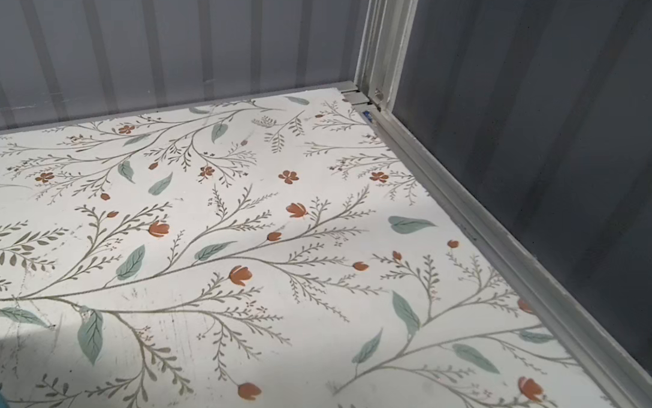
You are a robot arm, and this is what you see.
Q1. Which lies at a shorter distance from the camera: pixel (x=636, y=304) or pixel (x=52, y=327)?
Options: pixel (x=636, y=304) | pixel (x=52, y=327)
A1. pixel (x=52, y=327)

Q2. Compared with pixel (x=226, y=258), is pixel (x=395, y=75) farther from the camera?
Options: Yes | No
A2. Yes

Q3. Pixel (x=298, y=293): more than 10 cm from the lens or not?
Options: No | Yes
A3. Yes

Q4. How far is pixel (x=25, y=191) from where the picture was taken?
Options: 18.1 cm | 29.1 cm
A4. 29.1 cm

Q5. Compute the depth of pixel (x=280, y=216) in camera coordinates.
Options: 15.9 cm | 30.9 cm | 8.1 cm
A5. 30.9 cm

